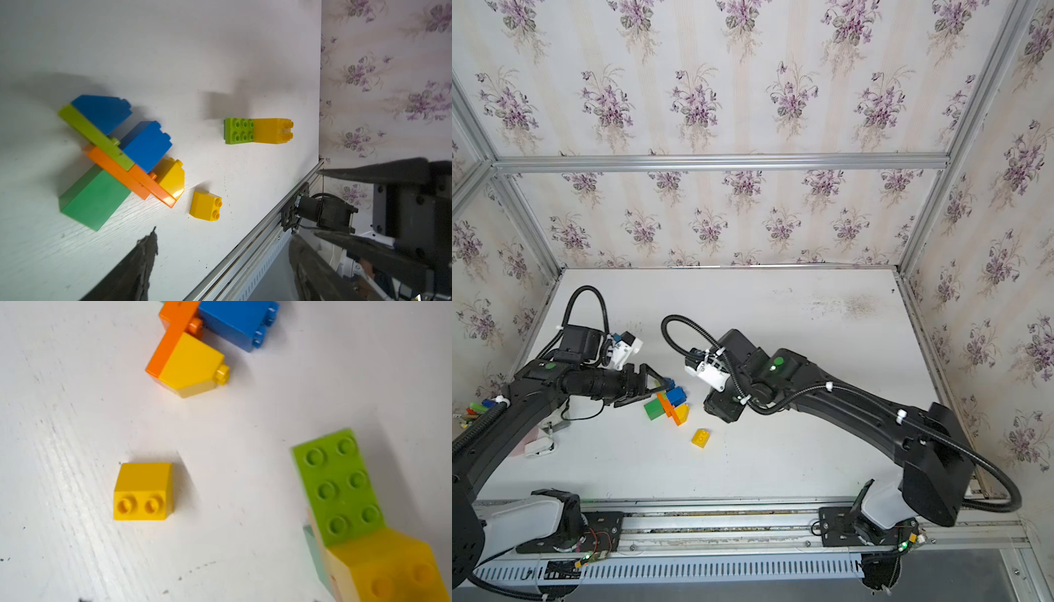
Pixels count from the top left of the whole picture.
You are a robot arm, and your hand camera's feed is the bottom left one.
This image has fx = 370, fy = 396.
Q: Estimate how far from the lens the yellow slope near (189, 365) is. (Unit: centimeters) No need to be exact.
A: 22 cm, roughly.
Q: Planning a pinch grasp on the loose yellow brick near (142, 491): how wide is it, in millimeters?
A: Somewhere near 35 mm.
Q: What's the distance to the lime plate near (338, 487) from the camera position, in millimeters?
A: 185 mm.
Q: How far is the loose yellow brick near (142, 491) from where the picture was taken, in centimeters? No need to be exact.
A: I'd estimate 22 cm.
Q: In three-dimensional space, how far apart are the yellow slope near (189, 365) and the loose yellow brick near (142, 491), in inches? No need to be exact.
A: They're about 3 in apart.
